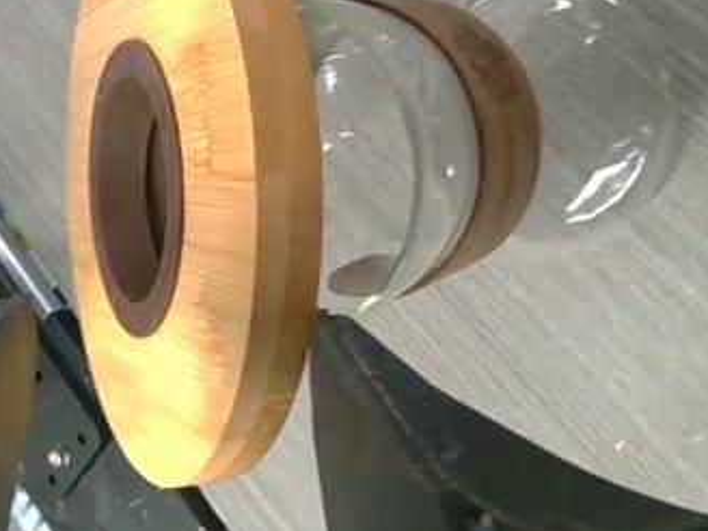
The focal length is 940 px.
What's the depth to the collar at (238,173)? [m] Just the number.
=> 0.139
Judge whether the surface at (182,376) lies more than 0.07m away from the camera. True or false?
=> true
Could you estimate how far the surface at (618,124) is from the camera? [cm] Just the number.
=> 29.1
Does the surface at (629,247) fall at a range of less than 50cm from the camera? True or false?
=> true
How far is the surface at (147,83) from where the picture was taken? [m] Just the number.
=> 0.166
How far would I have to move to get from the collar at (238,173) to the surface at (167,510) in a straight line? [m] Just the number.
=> 0.331
